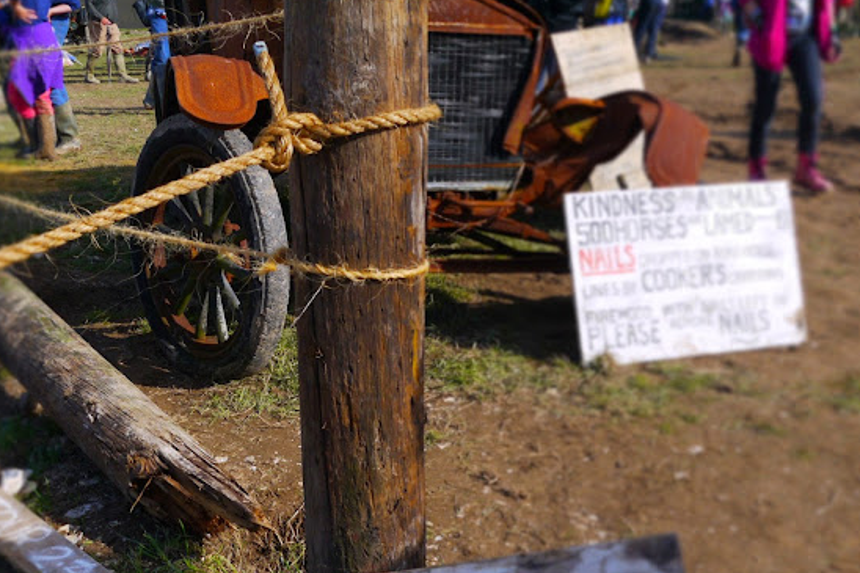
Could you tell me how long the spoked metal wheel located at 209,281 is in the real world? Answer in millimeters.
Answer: Around 750 millimeters
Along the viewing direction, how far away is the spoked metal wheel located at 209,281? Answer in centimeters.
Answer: Around 302.4 centimeters
